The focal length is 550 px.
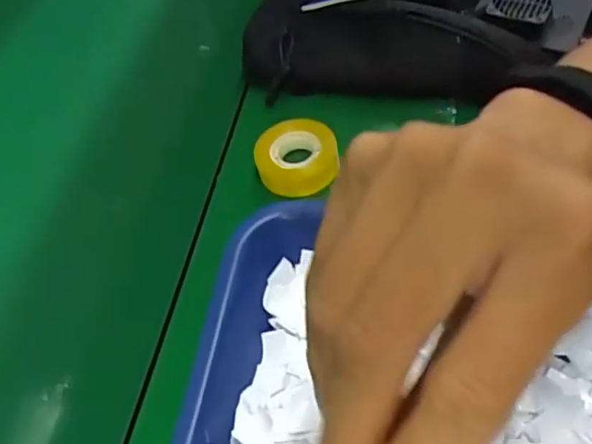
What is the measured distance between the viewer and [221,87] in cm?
74.2

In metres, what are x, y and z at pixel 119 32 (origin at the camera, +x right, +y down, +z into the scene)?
(-0.224, -0.241, 0.709)

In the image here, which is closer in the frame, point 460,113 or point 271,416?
point 271,416

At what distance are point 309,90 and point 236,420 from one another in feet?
0.881

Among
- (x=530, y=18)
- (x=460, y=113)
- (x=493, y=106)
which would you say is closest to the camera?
(x=493, y=106)

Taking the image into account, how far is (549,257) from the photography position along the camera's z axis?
4.37 inches

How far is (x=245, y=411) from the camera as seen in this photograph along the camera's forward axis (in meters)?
0.278

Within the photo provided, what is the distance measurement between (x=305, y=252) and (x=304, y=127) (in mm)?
105

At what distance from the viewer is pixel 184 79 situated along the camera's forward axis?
2.454 feet

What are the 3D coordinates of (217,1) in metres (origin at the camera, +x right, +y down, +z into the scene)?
(-0.086, -0.244, 0.611)

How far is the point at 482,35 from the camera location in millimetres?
378

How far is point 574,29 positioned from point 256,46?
0.238m

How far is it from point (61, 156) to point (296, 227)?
1.799 feet

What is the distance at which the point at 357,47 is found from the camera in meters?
0.423

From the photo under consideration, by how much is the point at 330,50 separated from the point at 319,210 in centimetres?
16.1

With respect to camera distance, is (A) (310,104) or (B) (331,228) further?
(A) (310,104)

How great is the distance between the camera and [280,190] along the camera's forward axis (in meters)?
0.383

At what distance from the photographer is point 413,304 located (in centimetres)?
11.9

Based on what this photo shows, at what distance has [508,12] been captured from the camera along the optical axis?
37.3 cm

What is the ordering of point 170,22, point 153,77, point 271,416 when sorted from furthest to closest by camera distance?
point 153,77, point 170,22, point 271,416

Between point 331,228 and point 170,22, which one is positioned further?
point 170,22

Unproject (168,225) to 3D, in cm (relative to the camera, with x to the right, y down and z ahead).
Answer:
(-19.1, 0.5, 83.6)
